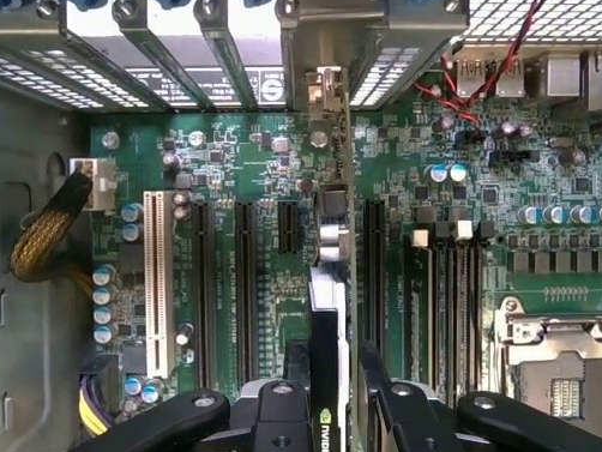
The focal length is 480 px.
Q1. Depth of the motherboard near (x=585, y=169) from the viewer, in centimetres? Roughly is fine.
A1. 23

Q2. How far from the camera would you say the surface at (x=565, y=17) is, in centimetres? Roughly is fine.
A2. 16

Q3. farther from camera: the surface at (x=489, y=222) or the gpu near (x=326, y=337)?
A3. surface at (x=489, y=222)

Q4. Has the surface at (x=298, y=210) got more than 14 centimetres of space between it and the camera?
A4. yes

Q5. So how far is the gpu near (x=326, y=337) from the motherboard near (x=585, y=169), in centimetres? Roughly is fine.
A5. 16

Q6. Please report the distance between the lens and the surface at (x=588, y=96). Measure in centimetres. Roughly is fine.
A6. 20

